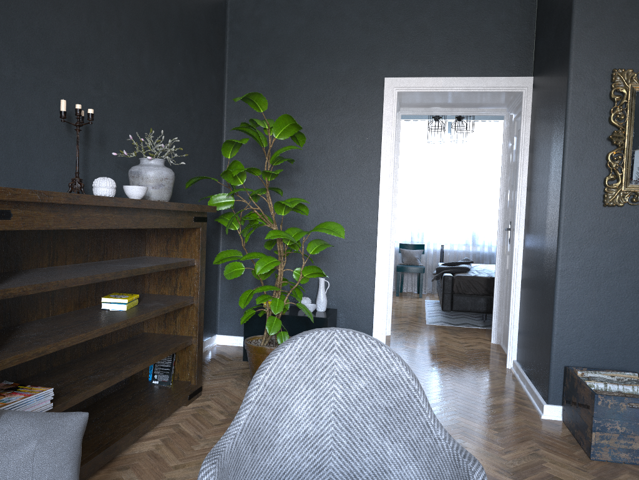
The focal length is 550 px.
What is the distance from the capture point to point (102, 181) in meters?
2.60

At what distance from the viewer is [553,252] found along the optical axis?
3.34 meters

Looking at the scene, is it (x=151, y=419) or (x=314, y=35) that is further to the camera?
(x=314, y=35)

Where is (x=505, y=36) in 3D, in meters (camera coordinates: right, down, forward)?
(1.44, -1.65, 4.31)

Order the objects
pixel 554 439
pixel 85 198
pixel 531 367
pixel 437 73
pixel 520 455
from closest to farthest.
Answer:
pixel 85 198 < pixel 520 455 < pixel 554 439 < pixel 531 367 < pixel 437 73

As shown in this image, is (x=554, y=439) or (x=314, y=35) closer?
(x=554, y=439)

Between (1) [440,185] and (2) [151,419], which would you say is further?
(1) [440,185]

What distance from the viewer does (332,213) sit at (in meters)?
4.61

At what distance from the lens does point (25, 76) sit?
2387 mm

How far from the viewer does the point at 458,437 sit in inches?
115

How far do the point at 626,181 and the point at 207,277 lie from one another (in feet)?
10.1

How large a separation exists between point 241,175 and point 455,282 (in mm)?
3522

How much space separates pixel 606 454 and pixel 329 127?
10.0 ft

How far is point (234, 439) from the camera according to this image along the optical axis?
131cm

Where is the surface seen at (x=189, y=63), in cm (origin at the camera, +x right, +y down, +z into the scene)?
(-94, -134, 401)

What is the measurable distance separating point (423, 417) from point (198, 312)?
2158 mm

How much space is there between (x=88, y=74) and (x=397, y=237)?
6.68 metres

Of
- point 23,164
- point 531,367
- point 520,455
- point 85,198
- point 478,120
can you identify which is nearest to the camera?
point 85,198

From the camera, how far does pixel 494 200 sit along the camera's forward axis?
28.5 feet

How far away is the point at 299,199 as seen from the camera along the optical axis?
11.9 ft

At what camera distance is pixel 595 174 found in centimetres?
318

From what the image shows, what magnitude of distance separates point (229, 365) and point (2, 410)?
9.15 ft

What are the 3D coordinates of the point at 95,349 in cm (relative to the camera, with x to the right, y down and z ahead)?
(-119, 53, 294)
